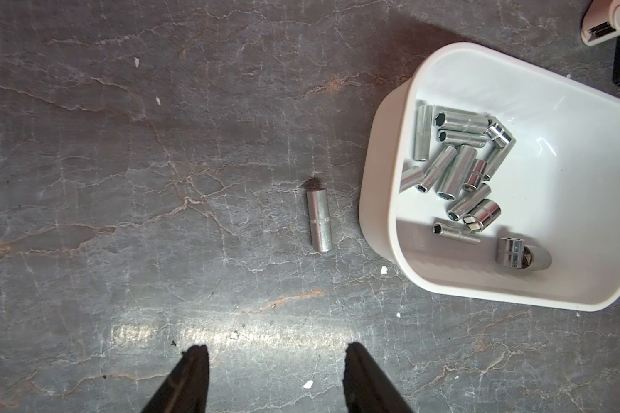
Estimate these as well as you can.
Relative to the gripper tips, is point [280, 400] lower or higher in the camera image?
lower
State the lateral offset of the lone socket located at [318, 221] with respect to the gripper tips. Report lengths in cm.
right by 3.5 cm
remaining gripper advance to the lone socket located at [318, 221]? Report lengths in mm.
about 133 mm
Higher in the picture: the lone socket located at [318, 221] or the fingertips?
the lone socket located at [318, 221]
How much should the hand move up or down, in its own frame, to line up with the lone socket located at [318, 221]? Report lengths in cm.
down by 2.9 cm
